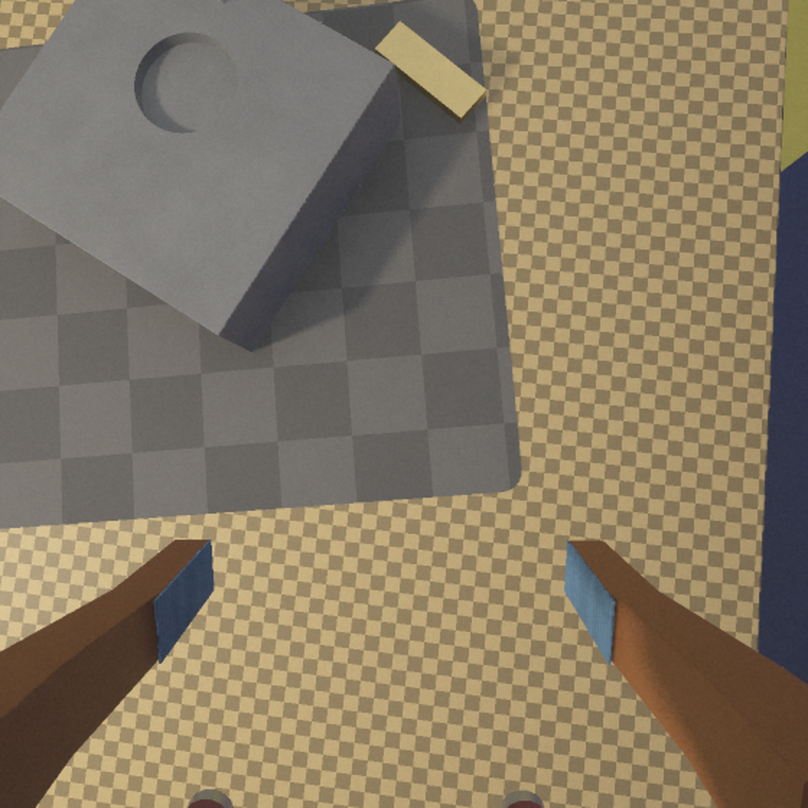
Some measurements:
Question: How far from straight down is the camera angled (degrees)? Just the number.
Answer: 5

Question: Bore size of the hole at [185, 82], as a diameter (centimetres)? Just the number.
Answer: 5.4

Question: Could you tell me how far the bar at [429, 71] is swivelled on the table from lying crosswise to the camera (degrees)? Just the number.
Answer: 42

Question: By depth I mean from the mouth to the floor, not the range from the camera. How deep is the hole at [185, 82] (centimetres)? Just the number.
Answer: 0.7

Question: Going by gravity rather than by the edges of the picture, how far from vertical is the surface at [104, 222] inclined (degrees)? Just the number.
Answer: 90

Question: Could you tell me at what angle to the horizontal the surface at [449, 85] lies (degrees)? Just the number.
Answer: 0

